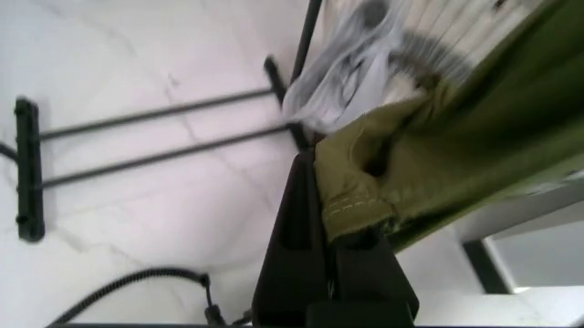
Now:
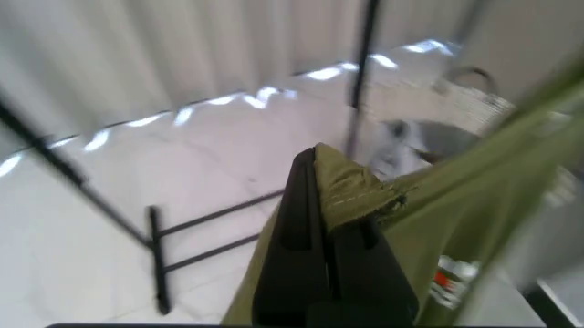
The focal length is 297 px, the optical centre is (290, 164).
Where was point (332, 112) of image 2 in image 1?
[292, 13]
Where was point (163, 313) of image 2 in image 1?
[31, 241]
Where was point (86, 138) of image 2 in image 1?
out of view
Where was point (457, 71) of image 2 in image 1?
out of view
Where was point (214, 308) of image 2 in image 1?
[108, 238]
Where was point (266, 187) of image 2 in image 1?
[194, 95]
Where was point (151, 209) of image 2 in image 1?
[25, 102]
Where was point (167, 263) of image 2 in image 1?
[43, 178]
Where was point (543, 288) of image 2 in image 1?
[485, 240]
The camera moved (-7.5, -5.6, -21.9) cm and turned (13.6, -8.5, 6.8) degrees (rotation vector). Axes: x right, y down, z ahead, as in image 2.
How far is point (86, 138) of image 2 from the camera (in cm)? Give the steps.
Match in image 1: out of view, so can't triangulate
Depth ≈ 132.4 cm
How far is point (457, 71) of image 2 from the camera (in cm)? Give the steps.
Match in image 1: out of view, so can't triangulate
Depth ≈ 153.9 cm
